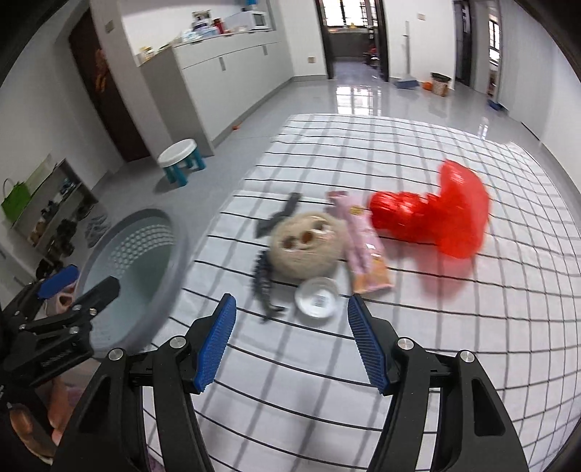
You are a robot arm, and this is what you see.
distance from camera to the small white round lid located at <316, 300>?
=> 8.1 inches.
How far away does the point at <194, 117> sit from the point where this was shot?
=> 44.8 inches.
Please determine whether the checked bed sheet located at <451, 328> is closer to the camera than the red plastic bag located at <436, 218>.
=> Yes.
Next: the pink snack packet located at <363, 247> or the point at <189, 134>, which is closer to the camera?
=> The pink snack packet located at <363, 247>.
The beige plush toy located at <303, 251> nearer to the lens than the point at <117, 200>?
=> Yes.
